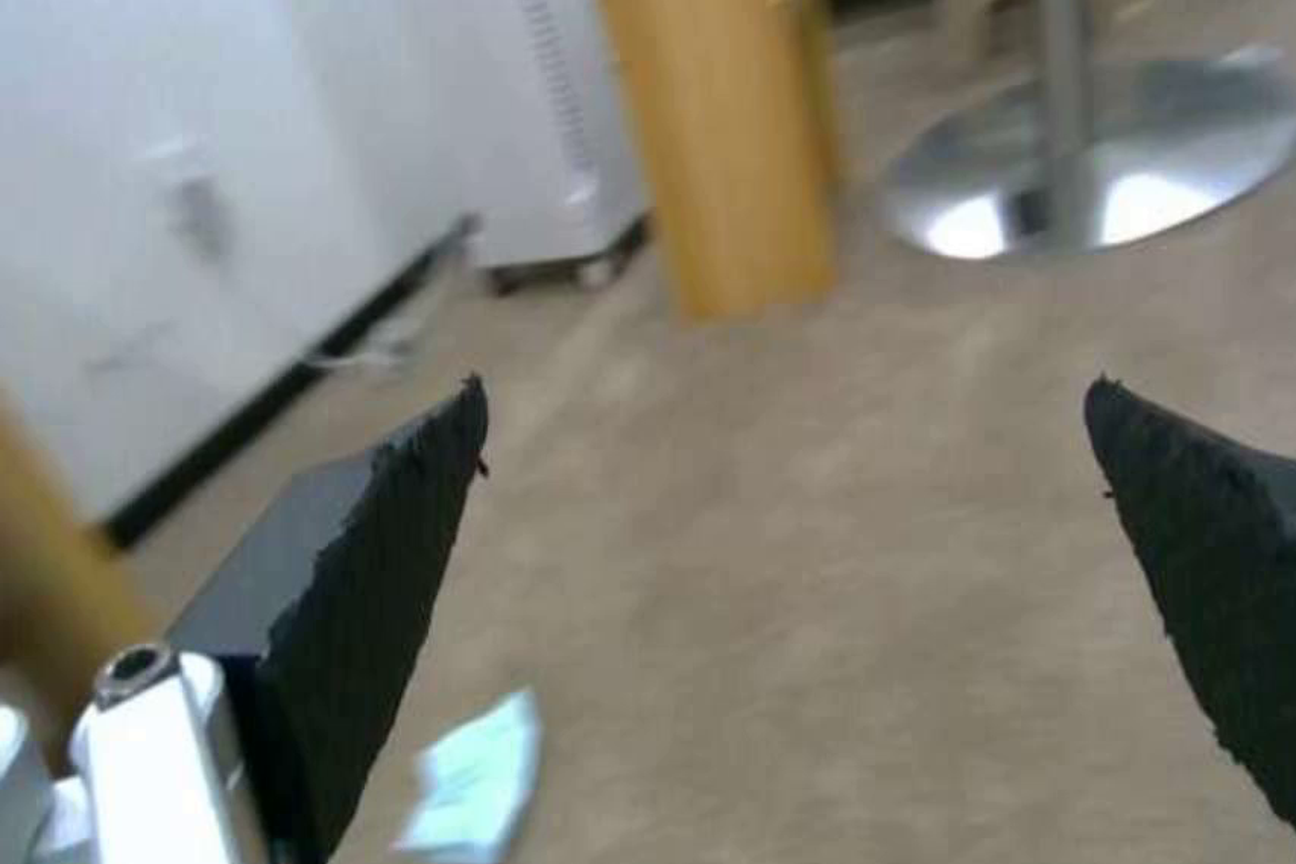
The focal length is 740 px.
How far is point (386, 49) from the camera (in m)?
1.59
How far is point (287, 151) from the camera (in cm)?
141.2
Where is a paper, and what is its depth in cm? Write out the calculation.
Position in the image: (470, 787)
Opposite edges: (419, 762), (533, 794)
Size in the image = √((533 − 419)² + (794 − 762)²) = 118 px
Real size ≈ 10.4 cm
Depth = focal length × real size / size in the image = 740 × 10.4 / 118 = 65.2 cm
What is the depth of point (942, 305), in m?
0.92
